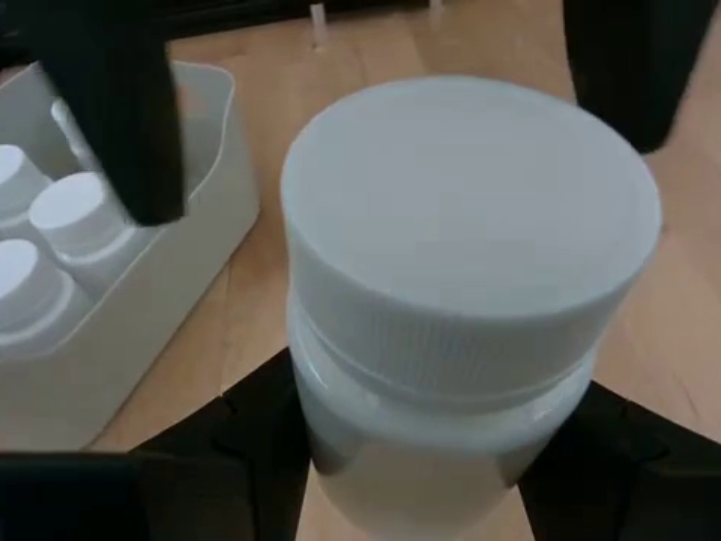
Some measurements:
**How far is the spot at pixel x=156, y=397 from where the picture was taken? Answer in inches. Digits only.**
8.8

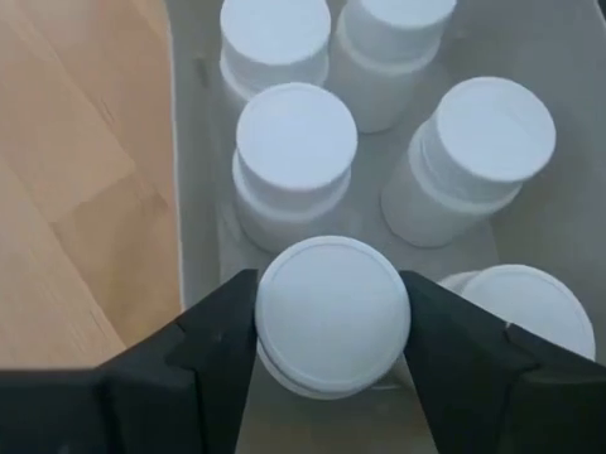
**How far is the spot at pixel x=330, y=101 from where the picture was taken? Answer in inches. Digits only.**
5.0

